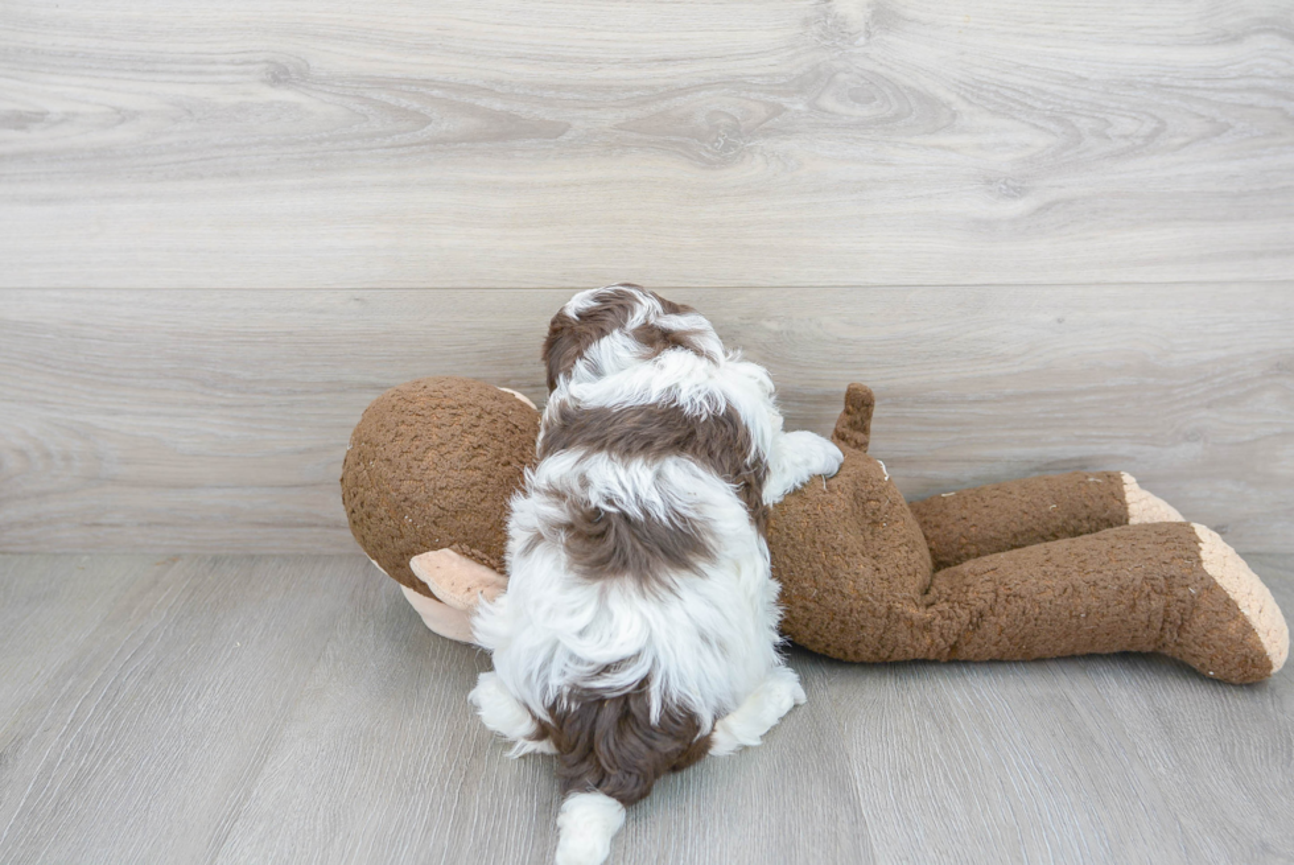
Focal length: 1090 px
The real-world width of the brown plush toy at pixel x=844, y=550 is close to 157 millimeters.
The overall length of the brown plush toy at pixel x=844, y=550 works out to 560 millimeters.
